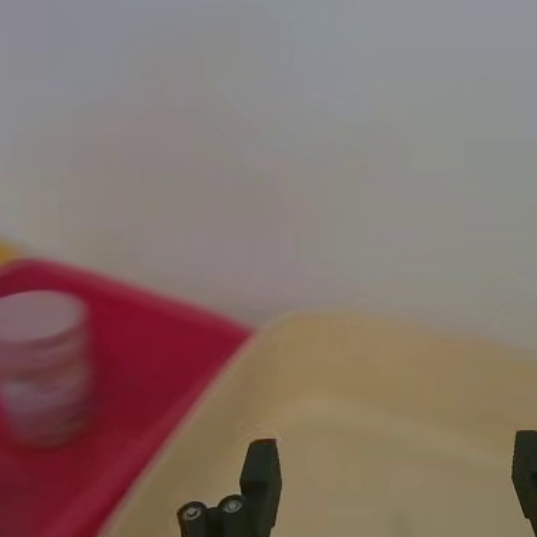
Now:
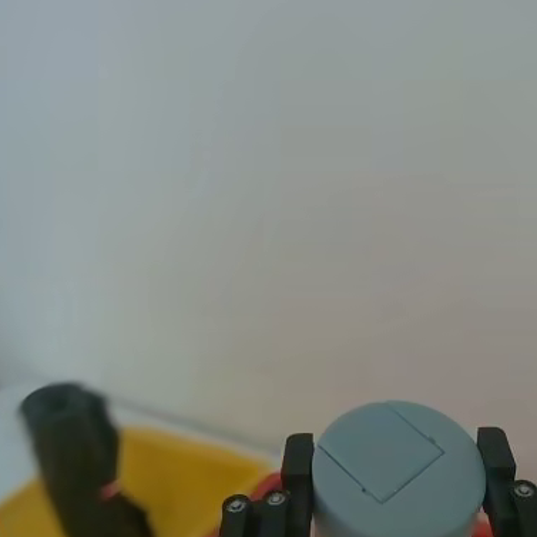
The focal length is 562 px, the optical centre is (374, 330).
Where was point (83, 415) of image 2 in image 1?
out of view
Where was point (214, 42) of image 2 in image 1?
out of view
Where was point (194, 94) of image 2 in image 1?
out of view
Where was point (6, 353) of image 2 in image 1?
out of view
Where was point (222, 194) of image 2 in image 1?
out of view
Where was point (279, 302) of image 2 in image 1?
[79, 69]
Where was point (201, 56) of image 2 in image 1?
out of view
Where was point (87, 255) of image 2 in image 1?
out of view
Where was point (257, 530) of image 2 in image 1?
on the gripper
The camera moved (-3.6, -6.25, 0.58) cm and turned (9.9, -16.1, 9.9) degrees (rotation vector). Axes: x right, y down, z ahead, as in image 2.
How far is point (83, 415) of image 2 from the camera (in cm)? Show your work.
Same point in image 1: out of view, so can't triangulate
Depth ≈ 35.7 cm
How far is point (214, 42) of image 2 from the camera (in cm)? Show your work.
Same point in image 1: out of view, so can't triangulate
Depth ≈ 40.7 cm
